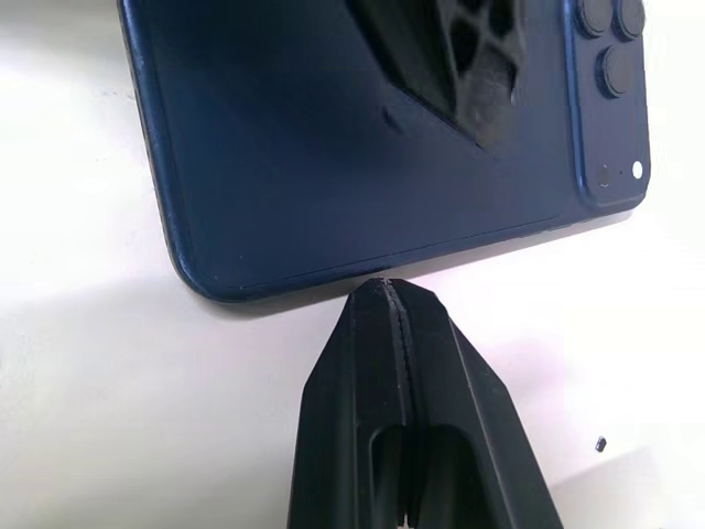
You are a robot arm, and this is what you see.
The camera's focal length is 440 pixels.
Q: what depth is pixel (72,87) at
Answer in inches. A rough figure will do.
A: 3 inches
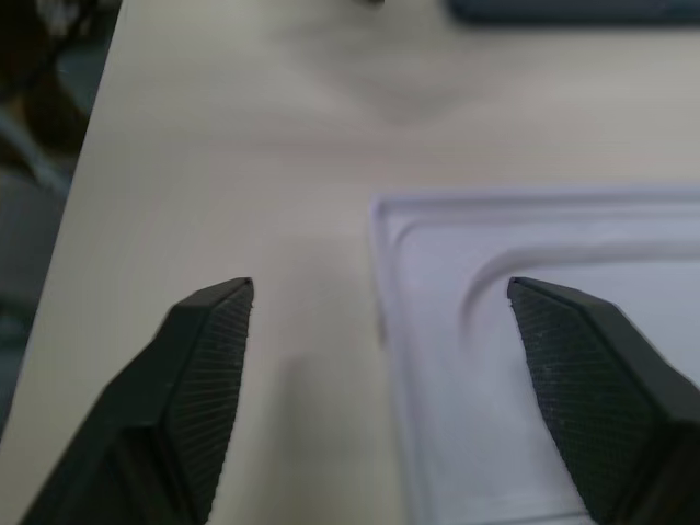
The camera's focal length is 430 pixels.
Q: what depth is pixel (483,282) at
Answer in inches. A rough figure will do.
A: 5 inches
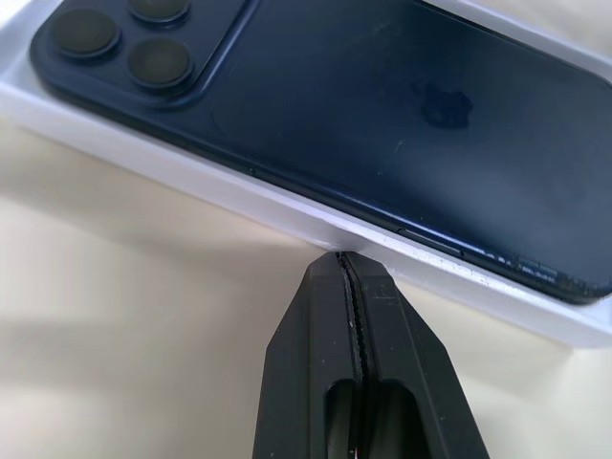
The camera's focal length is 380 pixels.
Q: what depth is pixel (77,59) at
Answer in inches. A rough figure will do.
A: 3 inches
